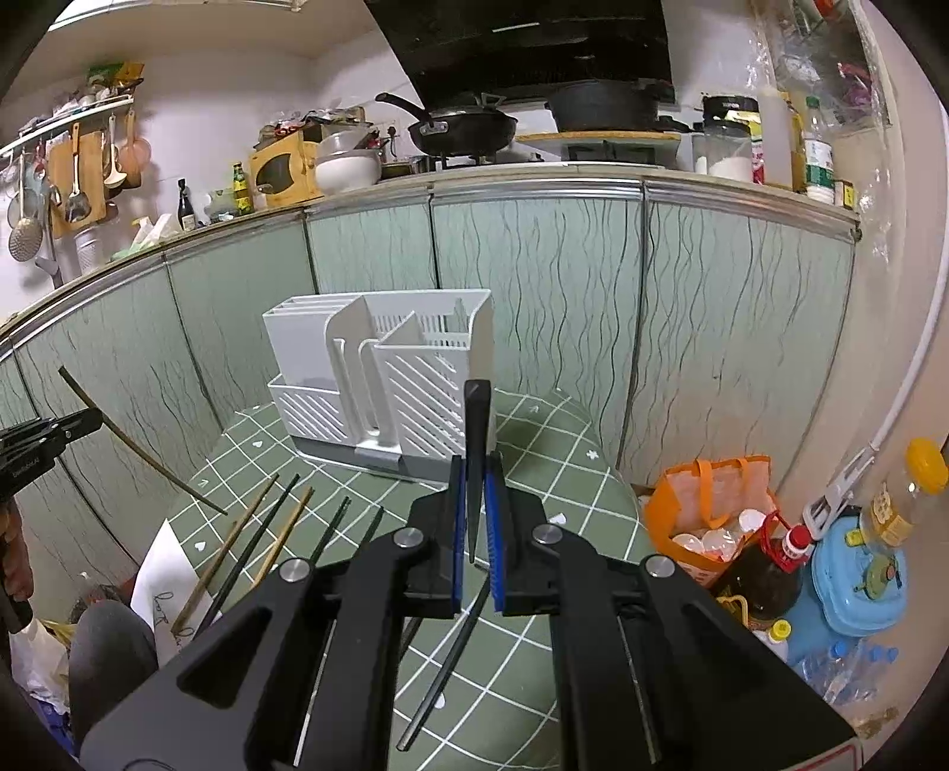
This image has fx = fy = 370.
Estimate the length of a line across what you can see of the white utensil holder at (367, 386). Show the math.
True size ≈ 18.2 cm
Opposite edges: (377, 292), (382, 470)
Size in pixels = √((382 - 377)² + (470 - 292)²) = 178 px
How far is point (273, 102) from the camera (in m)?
1.090
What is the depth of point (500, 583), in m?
0.071
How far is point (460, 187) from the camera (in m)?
0.676
